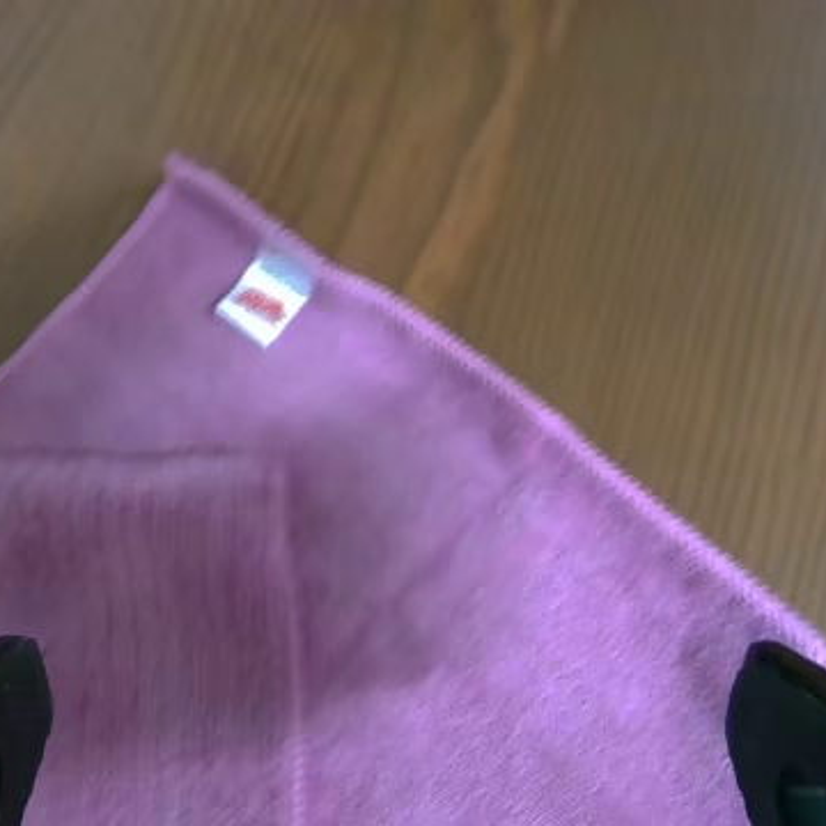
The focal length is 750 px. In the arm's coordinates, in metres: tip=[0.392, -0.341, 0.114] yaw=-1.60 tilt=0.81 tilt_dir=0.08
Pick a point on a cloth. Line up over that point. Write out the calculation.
Cloth: pixel (379, 618)
Spot straight below the gripper: (423, 680)
Gap right in the image ≈ -0.012 m
Gap up in the image ≈ 0.017 m
Image right, in the arm's axes = (cos(yaw), sin(yaw)) = (cos(-1.60), sin(-1.60)) = (-0.029, -1.000)
Image up, in the arm's axes = (-sin(yaw), cos(yaw)) = (1.000, -0.029)
Move = gap right × image right + gap up × image up = -0.012 × (-0.029, -1.000) + 0.017 × (1.000, -0.029) = (0.017, 0.012) m
Target = tip + move = (0.392, -0.341) + (0.017, 0.012) = (0.409, -0.329) m
Length of the move = √(0.017² + 0.012²) = 0.021 m
Lined up to begin with (within 0.02 m)? 0.021 ≥ 0.02, so no
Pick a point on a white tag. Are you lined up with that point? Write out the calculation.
White tag: pixel (262, 306)
Spot straight below the gripper: (423, 680)
Gap right in the image ≈ -0.052 m
Gap up in the image ≈ 0.117 m
Image right, in the arm's axes = (cos(yaw), sin(yaw)) = (cos(-1.60), sin(-1.60)) = (-0.029, -1.000)
Image up, in the arm's axes = (-sin(yaw), cos(yaw)) = (1.000, -0.029)
Move = gap right × image right + gap up × image up = -0.052 × (-0.029, -1.000) + 0.117 × (1.000, -0.029) = (0.119, 0.049) m
Target = tip + move = (0.392, -0.341) + (0.119, 0.049) = (0.511, -0.292) m
Length of the move = √(0.119² + 0.049²) = 0.129 m
Lined up (within 0.02 m)? 0.129 ≥ 0.02, so no
